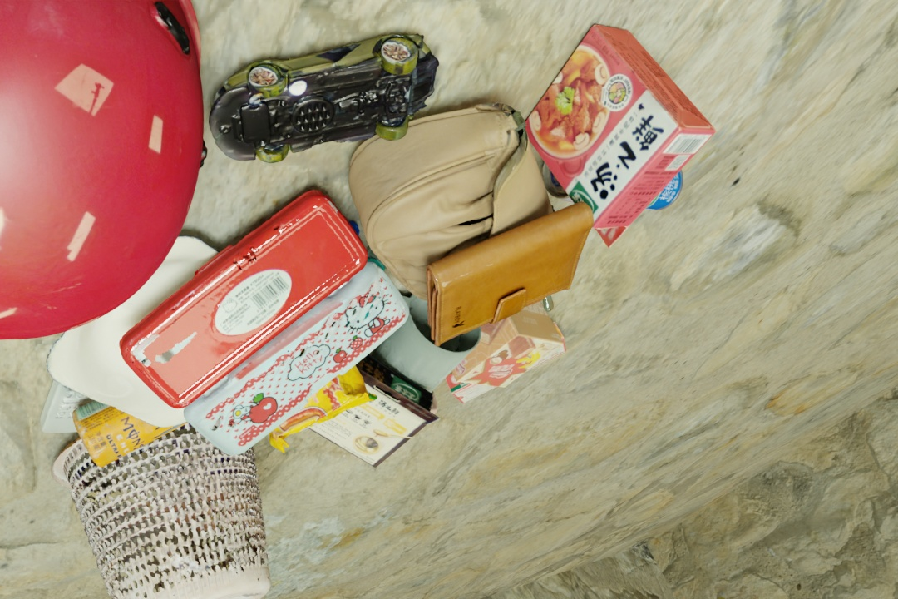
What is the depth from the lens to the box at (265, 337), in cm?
61.0
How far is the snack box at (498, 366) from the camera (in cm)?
98.6
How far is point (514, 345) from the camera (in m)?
0.81
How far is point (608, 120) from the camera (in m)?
0.56
